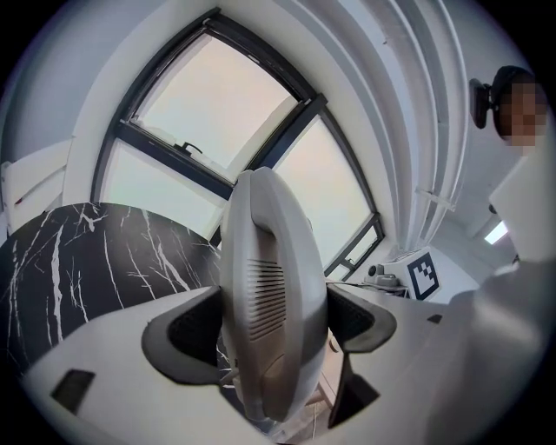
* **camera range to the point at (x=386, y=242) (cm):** 201.7
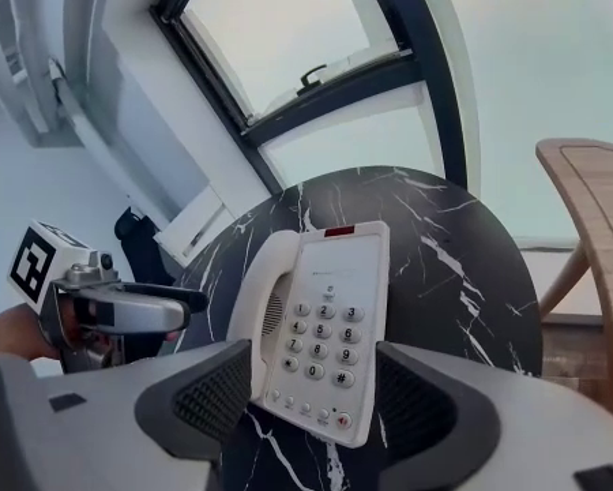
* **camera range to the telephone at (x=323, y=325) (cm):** 18.2
